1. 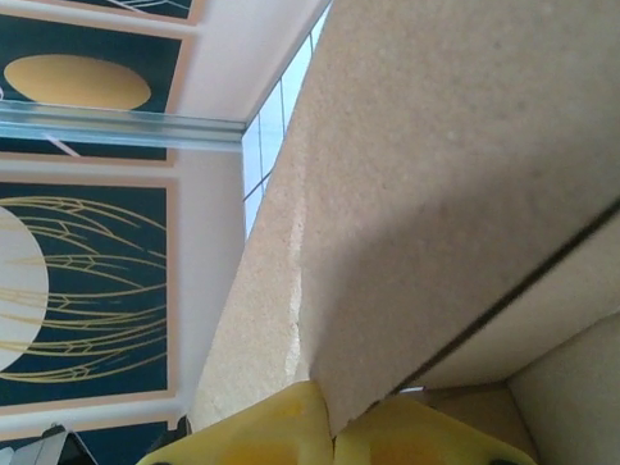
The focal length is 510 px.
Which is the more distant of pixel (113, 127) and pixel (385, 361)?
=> pixel (113, 127)
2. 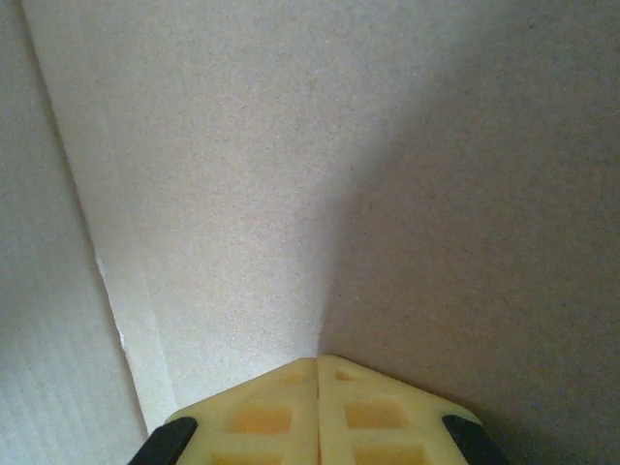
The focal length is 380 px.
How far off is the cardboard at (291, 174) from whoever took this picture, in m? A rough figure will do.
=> ~0.09 m
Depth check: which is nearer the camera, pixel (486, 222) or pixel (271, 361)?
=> pixel (486, 222)
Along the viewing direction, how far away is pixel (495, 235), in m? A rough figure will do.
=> ~0.06 m
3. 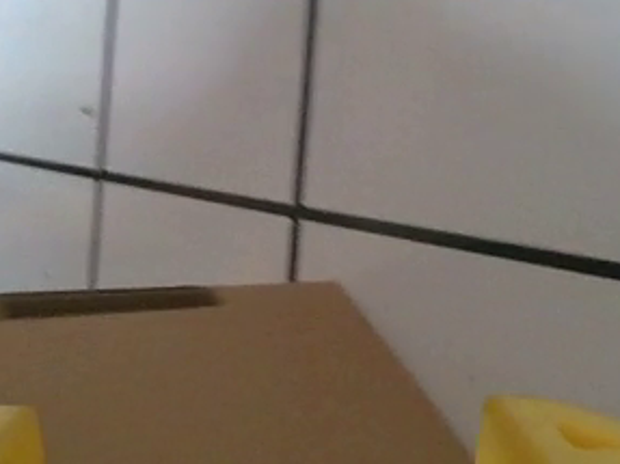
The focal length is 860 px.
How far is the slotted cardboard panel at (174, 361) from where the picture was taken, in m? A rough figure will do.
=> ~0.18 m
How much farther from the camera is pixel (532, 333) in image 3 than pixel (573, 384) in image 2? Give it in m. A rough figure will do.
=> 0.14 m
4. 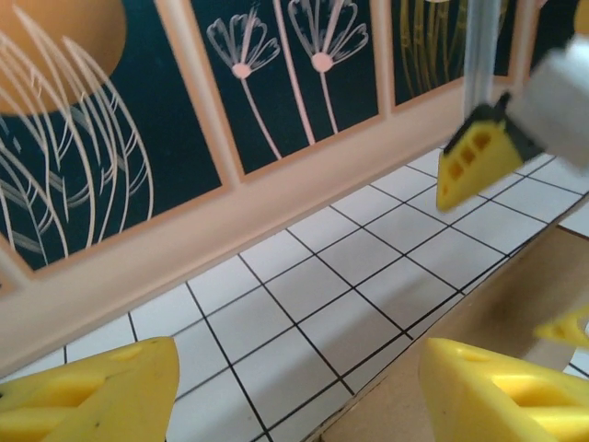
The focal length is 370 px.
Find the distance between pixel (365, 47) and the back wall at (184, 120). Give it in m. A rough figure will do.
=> ~0.35 m
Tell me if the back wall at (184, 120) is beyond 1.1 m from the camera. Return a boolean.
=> false
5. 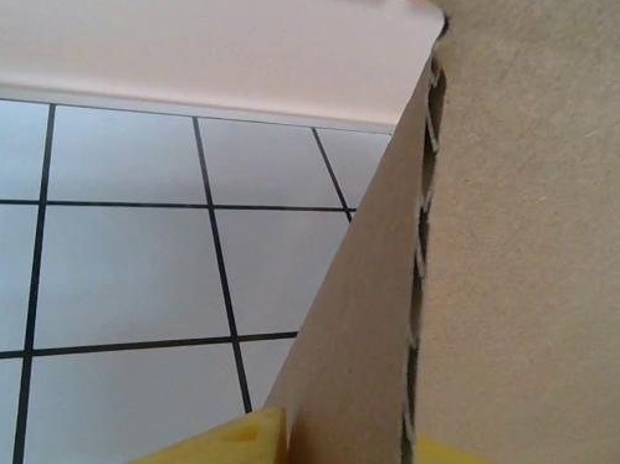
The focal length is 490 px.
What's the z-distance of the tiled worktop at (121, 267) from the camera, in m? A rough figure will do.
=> ~0.27 m
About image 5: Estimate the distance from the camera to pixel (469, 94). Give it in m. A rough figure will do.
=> ~0.07 m
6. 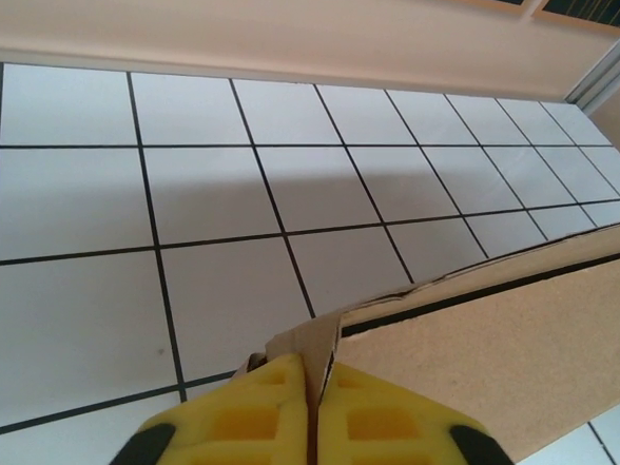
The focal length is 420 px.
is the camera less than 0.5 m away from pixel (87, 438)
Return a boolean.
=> true
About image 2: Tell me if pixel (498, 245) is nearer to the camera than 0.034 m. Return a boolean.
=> false
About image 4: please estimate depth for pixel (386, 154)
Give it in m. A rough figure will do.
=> ~0.79 m
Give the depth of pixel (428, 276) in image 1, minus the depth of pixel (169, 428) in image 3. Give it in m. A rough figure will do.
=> -0.10 m
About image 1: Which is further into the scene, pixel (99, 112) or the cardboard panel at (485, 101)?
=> pixel (99, 112)
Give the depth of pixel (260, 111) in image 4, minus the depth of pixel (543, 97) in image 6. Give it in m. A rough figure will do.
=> -0.12 m
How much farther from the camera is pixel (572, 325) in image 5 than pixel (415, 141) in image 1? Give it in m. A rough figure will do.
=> 0.06 m
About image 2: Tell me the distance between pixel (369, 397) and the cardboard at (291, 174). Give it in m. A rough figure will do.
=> ~0.05 m
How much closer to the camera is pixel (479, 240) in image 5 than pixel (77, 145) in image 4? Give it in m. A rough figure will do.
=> 0.39 m
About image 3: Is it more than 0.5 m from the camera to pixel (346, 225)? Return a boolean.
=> false
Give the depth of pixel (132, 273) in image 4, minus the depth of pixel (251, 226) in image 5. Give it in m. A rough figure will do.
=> 0.28 m
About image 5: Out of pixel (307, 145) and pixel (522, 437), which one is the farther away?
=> pixel (307, 145)
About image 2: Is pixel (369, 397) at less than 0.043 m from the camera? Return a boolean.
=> false
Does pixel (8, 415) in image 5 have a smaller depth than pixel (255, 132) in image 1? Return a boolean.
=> true
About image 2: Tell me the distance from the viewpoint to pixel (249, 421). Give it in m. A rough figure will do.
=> ~0.07 m
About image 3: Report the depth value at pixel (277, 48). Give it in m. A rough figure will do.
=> ~0.25 m
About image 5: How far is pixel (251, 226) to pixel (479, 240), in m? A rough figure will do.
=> ~0.24 m
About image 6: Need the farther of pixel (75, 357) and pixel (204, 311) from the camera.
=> pixel (204, 311)
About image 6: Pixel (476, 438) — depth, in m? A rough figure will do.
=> ~0.06 m
